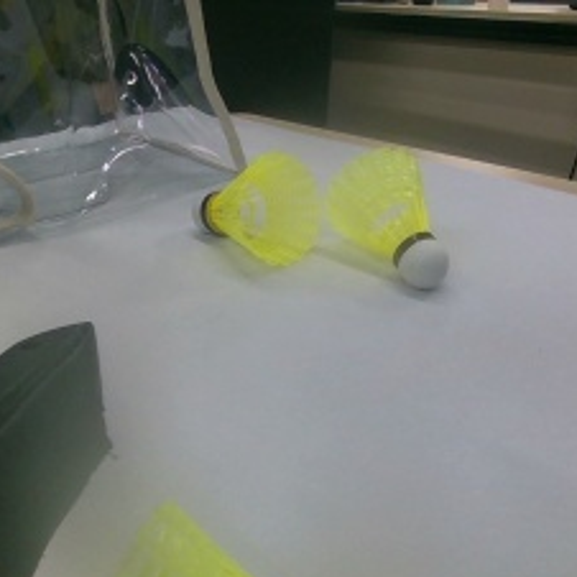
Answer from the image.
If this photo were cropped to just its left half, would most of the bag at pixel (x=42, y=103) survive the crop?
yes
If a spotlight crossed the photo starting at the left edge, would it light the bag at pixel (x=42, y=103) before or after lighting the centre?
before
